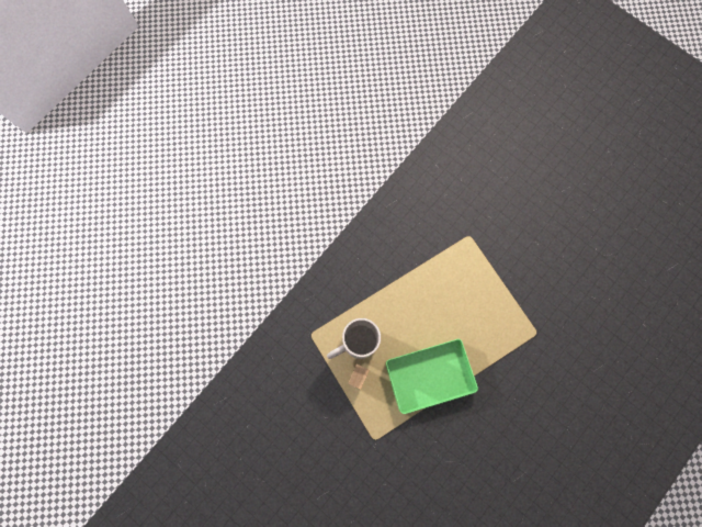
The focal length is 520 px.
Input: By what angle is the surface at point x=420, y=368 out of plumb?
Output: 90 degrees
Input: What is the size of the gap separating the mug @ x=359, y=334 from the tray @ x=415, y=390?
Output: 2.9 centimetres
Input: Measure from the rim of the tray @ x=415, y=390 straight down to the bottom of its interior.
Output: 2.9 centimetres
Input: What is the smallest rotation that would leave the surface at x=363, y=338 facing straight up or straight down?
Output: 0 degrees
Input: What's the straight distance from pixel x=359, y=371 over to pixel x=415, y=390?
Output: 11.9 centimetres
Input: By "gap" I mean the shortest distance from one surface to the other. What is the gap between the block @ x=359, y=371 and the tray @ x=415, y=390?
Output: 3.4 centimetres
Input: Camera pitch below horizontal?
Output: 78 degrees
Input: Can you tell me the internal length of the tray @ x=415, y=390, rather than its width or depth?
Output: 14.7 centimetres
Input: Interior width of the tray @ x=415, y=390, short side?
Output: 9.9 centimetres
